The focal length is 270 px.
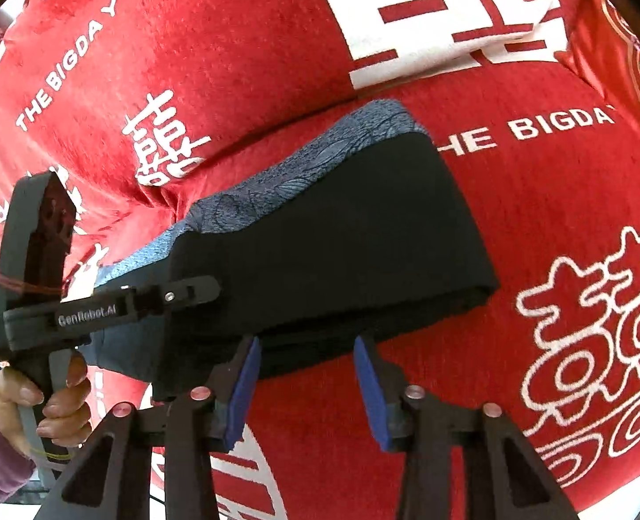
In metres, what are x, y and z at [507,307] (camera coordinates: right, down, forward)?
(0.120, 0.029, 0.141)

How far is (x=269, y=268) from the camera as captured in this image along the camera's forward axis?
0.581 feet

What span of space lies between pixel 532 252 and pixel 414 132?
0.116m

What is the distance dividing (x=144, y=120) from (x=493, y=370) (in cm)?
46.8

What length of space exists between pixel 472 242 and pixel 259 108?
10.17 inches

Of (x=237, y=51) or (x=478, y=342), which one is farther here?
(x=237, y=51)

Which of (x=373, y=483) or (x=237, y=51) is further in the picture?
(x=237, y=51)

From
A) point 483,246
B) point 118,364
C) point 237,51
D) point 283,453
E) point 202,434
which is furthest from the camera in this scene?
point 118,364

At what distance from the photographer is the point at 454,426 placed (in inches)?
2.38

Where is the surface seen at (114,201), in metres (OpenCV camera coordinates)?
(-0.361, -0.110, 0.372)

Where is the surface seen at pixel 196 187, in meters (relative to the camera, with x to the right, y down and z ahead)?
(-0.190, -0.114, 0.381)

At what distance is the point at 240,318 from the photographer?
0.566ft

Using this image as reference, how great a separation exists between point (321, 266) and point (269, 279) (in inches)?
1.43

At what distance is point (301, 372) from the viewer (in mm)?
189

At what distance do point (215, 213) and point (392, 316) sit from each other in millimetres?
157

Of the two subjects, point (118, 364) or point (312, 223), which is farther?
point (118, 364)

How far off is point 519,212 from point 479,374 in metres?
0.115

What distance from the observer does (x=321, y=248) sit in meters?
0.168

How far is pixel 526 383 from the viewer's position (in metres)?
0.119

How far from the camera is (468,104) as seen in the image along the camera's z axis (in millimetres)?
203

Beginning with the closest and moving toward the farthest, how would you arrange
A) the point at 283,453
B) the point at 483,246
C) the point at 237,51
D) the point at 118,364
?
the point at 483,246, the point at 283,453, the point at 237,51, the point at 118,364

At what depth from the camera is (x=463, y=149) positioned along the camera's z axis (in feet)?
0.629

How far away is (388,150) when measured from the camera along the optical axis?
16.7 cm
